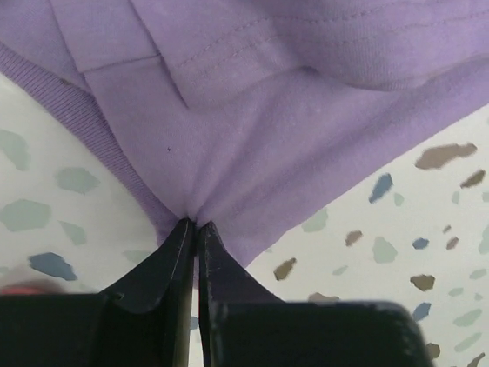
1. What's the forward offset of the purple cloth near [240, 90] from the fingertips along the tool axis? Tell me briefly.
That'd be 2.6 cm.
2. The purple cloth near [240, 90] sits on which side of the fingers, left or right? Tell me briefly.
Right for the purple cloth near [240, 90].
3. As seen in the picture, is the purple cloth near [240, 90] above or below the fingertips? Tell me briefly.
The purple cloth near [240, 90] appears above the fingertips in the picture.
